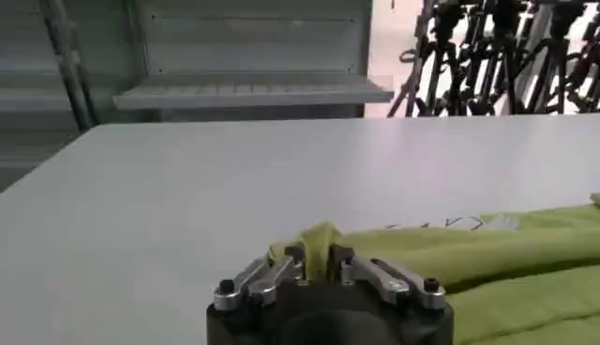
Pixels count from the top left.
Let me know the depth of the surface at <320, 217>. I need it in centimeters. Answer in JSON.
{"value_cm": 29.7}

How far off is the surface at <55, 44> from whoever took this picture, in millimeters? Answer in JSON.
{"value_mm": 762}

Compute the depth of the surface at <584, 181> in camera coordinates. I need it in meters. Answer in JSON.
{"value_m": 0.378}

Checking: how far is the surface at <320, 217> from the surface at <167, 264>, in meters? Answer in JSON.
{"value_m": 0.138}

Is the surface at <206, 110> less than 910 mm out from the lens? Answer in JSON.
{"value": false}

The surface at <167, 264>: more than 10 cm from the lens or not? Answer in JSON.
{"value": true}

